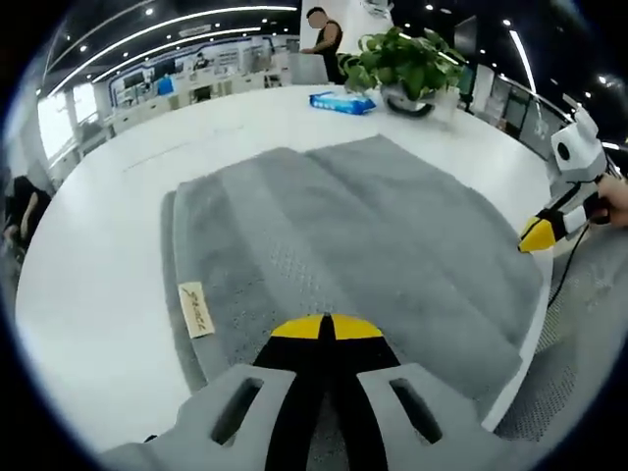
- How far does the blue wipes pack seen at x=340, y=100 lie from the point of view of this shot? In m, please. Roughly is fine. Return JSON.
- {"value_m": 0.48}
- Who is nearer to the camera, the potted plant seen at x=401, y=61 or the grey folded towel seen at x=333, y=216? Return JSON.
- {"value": "grey folded towel"}
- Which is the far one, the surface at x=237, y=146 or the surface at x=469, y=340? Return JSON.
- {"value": "surface at x=237, y=146"}
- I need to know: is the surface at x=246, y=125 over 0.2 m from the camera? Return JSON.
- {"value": true}
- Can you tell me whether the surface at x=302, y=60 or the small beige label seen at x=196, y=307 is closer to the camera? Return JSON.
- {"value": "small beige label seen at x=196, y=307"}
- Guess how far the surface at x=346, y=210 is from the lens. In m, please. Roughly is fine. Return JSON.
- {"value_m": 0.18}
